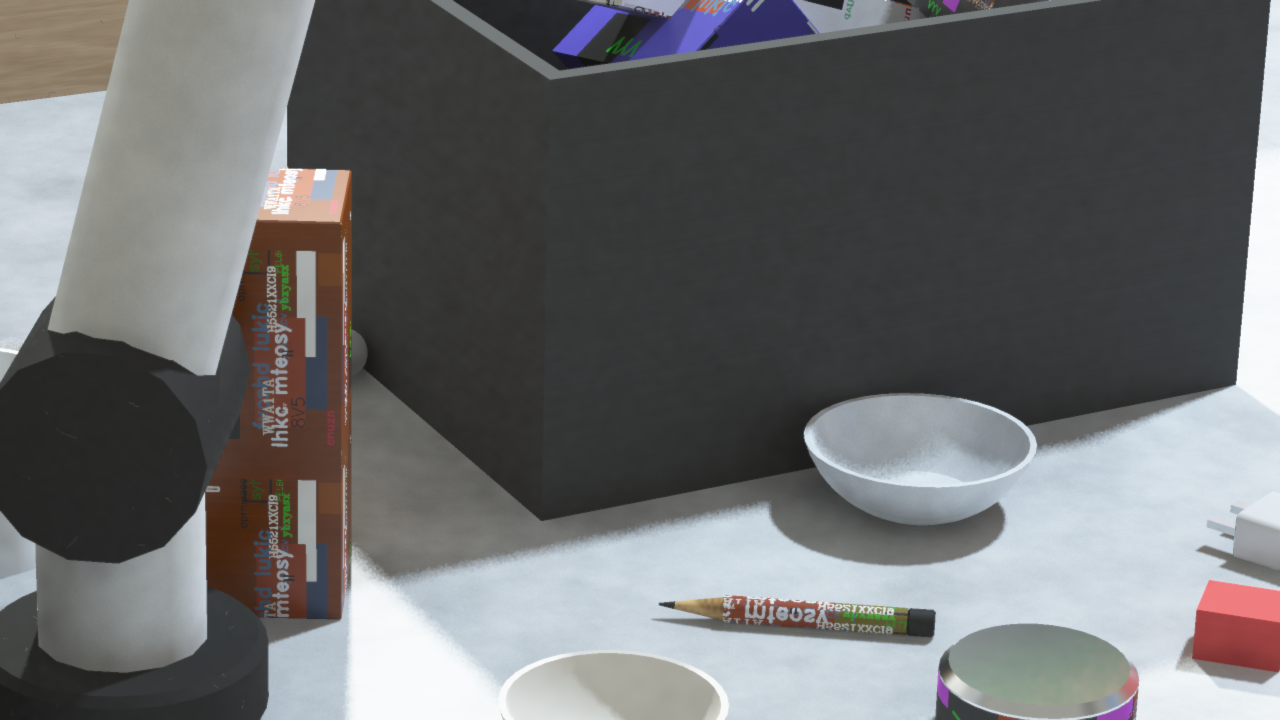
Estimate depth: the marker located at (x=812, y=615).
[A] 308 cm
[B] 186 cm
[B] 186 cm
I'd like to know the distance between the bowl located at (x=919, y=455) and the box located at (x=291, y=409).
[A] 54 cm
[B] 35 cm
[B] 35 cm
depth check: the surface at (x=215, y=87) vs the bowl located at (x=919, y=455), which is farther
[A] the surface at (x=215, y=87)
[B] the bowl located at (x=919, y=455)
[B] the bowl located at (x=919, y=455)
Camera distance of the box located at (x=291, y=409)?
[A] 91 cm
[B] 183 cm
[C] 45 cm
[B] 183 cm
